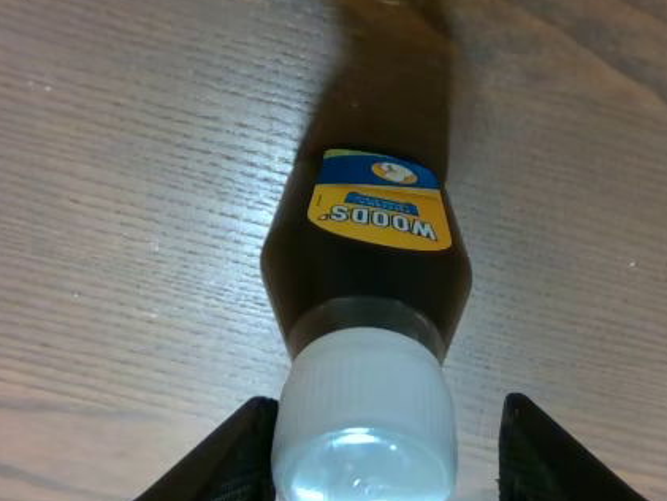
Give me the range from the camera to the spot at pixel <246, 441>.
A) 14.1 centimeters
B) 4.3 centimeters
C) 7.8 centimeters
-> C
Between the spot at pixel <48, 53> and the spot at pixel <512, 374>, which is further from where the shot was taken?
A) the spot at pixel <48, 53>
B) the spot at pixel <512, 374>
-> B
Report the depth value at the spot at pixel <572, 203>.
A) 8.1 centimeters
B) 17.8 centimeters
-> B
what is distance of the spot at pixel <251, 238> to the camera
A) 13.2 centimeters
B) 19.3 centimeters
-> B
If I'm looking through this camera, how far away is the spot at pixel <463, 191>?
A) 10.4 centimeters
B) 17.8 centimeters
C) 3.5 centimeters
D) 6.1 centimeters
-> B
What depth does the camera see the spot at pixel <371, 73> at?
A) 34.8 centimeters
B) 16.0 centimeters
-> B
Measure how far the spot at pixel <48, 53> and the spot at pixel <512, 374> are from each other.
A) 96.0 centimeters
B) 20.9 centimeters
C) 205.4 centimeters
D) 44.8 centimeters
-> B
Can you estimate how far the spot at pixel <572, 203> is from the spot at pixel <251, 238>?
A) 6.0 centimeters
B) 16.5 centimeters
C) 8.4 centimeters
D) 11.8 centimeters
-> D
